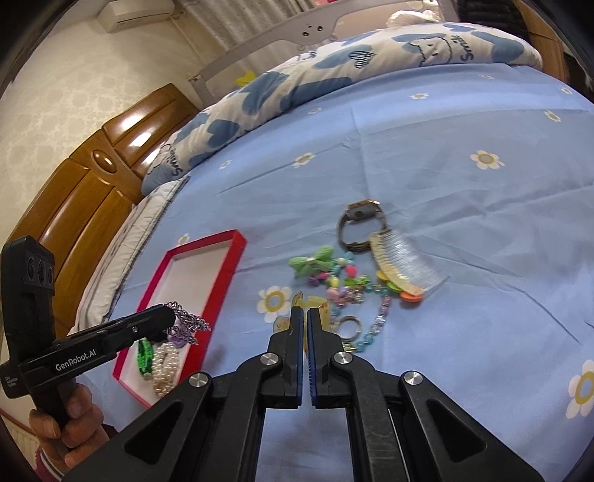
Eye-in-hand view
measured depth of pixel (162, 201): 72 centimeters
farther target (pixel (363, 422), pixel (362, 234)): Pixel (362, 234)
Euclidean pixel (375, 269)–pixel (162, 201): 80 centimeters
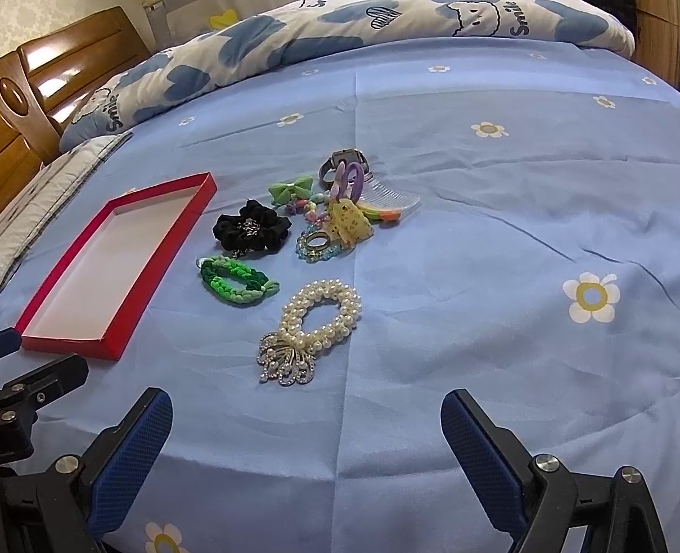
measured depth of pixel (13, 275): 46 centimeters
farther target (pixel (170, 223), pixel (477, 382)): Pixel (170, 223)
Euclidean pixel (116, 343)–pixel (481, 338): 29 centimeters
